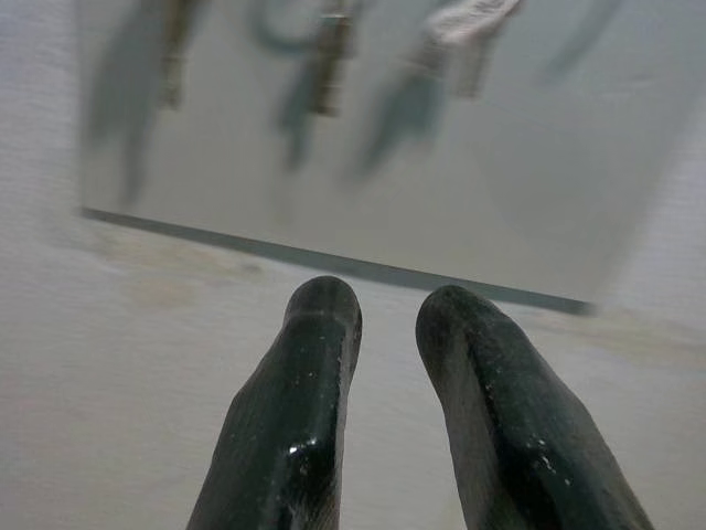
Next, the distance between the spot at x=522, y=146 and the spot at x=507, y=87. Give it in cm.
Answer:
Approximately 3.0 centimeters
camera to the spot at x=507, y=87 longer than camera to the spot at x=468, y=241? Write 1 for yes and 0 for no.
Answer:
0
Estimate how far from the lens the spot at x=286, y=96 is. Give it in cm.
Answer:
Approximately 20.6 centimeters
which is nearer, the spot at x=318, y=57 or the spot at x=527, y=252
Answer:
The spot at x=318, y=57
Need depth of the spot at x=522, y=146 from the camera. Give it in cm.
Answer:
Approximately 22.2 centimeters
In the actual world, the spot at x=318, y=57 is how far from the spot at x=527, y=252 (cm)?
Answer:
Approximately 14.9 centimeters
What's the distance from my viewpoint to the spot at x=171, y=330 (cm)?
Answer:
Approximately 26.4 centimeters
